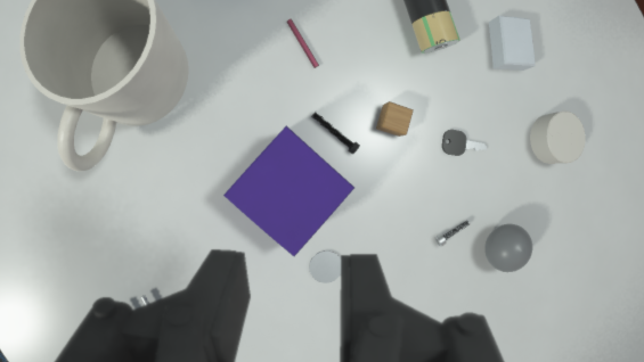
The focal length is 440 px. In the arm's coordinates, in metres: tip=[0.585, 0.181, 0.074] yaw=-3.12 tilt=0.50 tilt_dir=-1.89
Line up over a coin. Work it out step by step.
Coin: pixel (325, 266)
Going straight down, the gripper lands at: (271, 207)
Error right in the picture ~ 0.042 m
Error up in the picture ~ -0.050 m
Picture right, in the arm's axes = (cos(yaw), sin(yaw)) = (cos(-3.12), sin(-3.12)) = (-1.000, -0.022)
Picture up, in the arm's axes = (-sin(yaw), cos(yaw)) = (0.022, -1.000)
Move = error right * picture right + error up * picture up = 0.042 * (-1.000, -0.022) + (-0.050) * (0.022, -1.000) = (-0.043, 0.049) m
Goal = tip + move = (0.585, 0.181) + (-0.043, 0.049) = (0.542, 0.230) m
Length of the move = sqrt((-0.043)**2 + 0.049**2) = 0.065 m
Lined up before moving (within 0.02 m)? 0.065 >= 0.02, so no
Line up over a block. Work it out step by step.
Block: pixel (288, 191)
Going straight down, the gripper lands at: (271, 207)
Error right in the picture ~ 0.010 m
Error up in the picture ~ 0.010 m
Picture right, in the arm's axes = (cos(yaw), sin(yaw)) = (cos(-3.12), sin(-3.12)) = (-1.000, -0.022)
Picture up, in the arm's axes = (-sin(yaw), cos(yaw)) = (0.022, -1.000)
Move = error right * picture right + error up * picture up = 0.010 * (-1.000, -0.022) + 0.010 * (0.022, -1.000) = (-0.010, -0.010) m
Goal = tip + move = (0.585, 0.181) + (-0.010, -0.010) = (0.575, 0.171) m
Length of the move = sqrt((-0.010)**2 + (-0.010)**2) = 0.014 m
Lined up before moving (within 0.02 m)? 0.014 < 0.02, so yes
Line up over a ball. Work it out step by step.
Ball: pixel (508, 247)
Going straight down, the gripper lands at: (271, 207)
Error right in the picture ~ 0.178 m
Error up in the picture ~ -0.036 m
Picture right, in the arm's axes = (cos(yaw), sin(yaw)) = (cos(-3.12), sin(-3.12)) = (-1.000, -0.022)
Picture up, in the arm's axes = (-sin(yaw), cos(yaw)) = (0.022, -1.000)
Move = error right * picture right + error up * picture up = 0.178 * (-1.000, -0.022) + (-0.036) * (0.022, -1.000) = (-0.179, 0.032) m
Goal = tip + move = (0.585, 0.181) + (-0.179, 0.032) = (0.406, 0.213) m
Length of the move = sqrt((-0.179)**2 + 0.032**2) = 0.182 m
Lined up before moving (within 0.02 m)? 0.182 >= 0.02, so no
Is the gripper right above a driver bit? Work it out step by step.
Driver bit: pixel (302, 43)
Going straight down, the gripper lands at: (271, 207)
Error right in the picture ~ 0.022 m
Error up in the picture ~ 0.119 m
Picture right, in the arm's axes = (cos(yaw), sin(yaw)) = (cos(-3.12), sin(-3.12)) = (-1.000, -0.022)
Picture up, in the arm's axes = (-sin(yaw), cos(yaw)) = (0.022, -1.000)
Move = error right * picture right + error up * picture up = 0.022 * (-1.000, -0.022) + 0.119 * (0.022, -1.000) = (-0.019, -0.119) m
Goal = tip + move = (0.585, 0.181) + (-0.019, -0.119) = (0.566, 0.062) m
Length of the move = sqrt((-0.019)**2 + (-0.119)**2) = 0.121 m
Lined up (within 0.02 m)? 0.121 >= 0.02, so no
